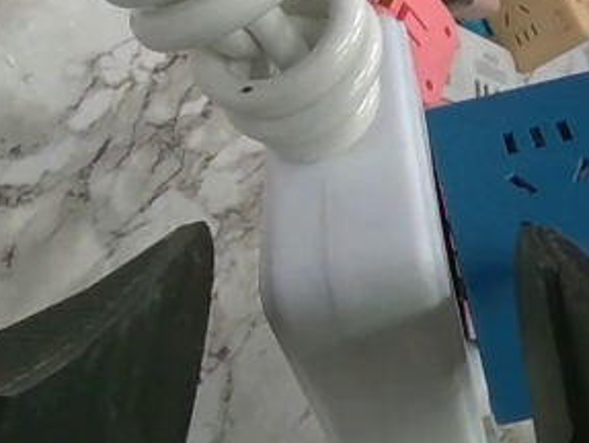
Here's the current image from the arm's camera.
How far are the spot at pixel (x=167, y=361) and the spot at pixel (x=343, y=265) from each other (metres)? Return JSON. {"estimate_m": 0.030}
What depth does the camera see the spot at pixel (x=343, y=265) at (metres)? Return JSON. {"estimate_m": 0.129}
Please estimate how far the spot at pixel (x=5, y=265) lies from the spot at pixel (x=54, y=323). (in metres) Return JSON. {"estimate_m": 0.191}
What's the camera's distance to the spot at pixel (x=559, y=427) (metres)? Return JSON. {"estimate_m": 0.107}
How far away from the viewer does the spot at pixel (x=351, y=89) sit (metres)? Return JSON. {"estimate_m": 0.137}
does the spot at pixel (x=167, y=361) sit further than 0.2m away from the lens
Return JSON. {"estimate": false}
distance from camera to the spot at pixel (x=5, y=265) (metres)? Return JSON. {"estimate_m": 0.282}
Quick one: the spot at pixel (x=509, y=388) nearer the lens than the spot at pixel (x=54, y=323)? Return JSON. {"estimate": false}
